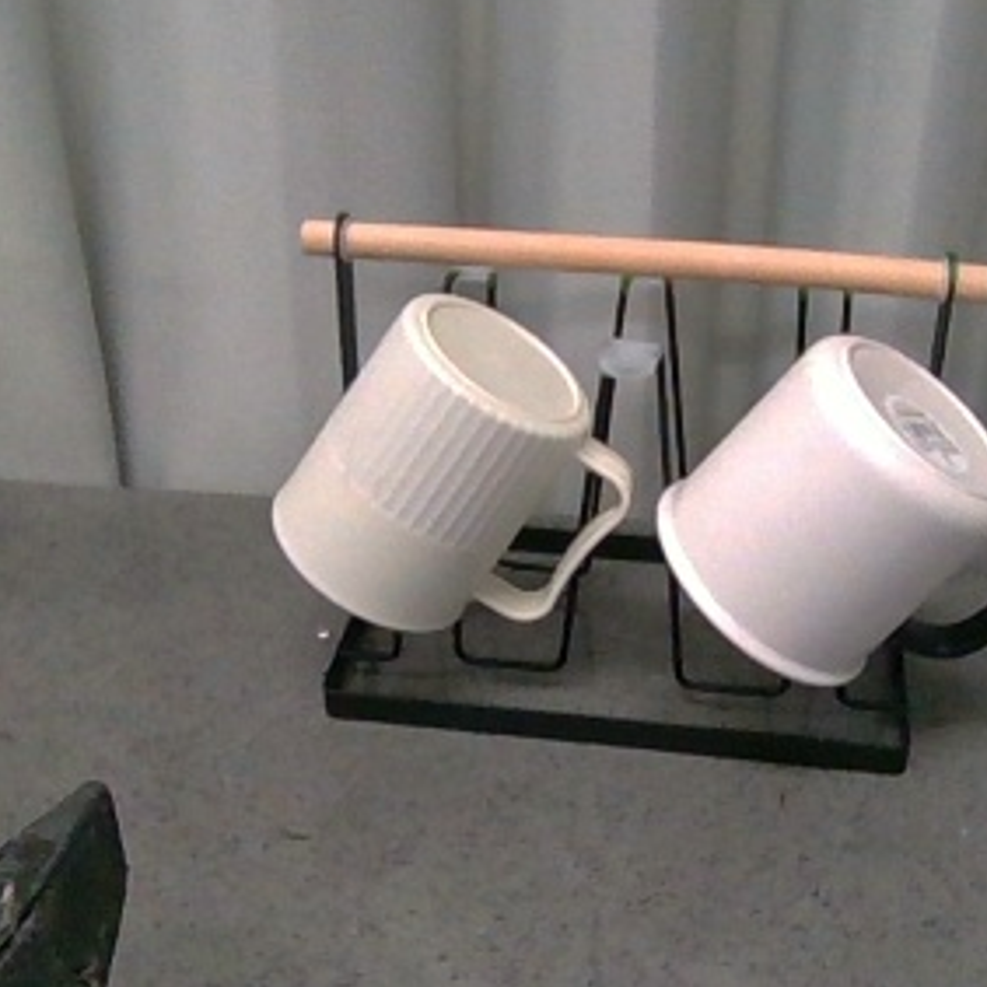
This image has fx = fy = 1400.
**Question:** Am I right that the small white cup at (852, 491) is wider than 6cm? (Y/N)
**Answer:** Y

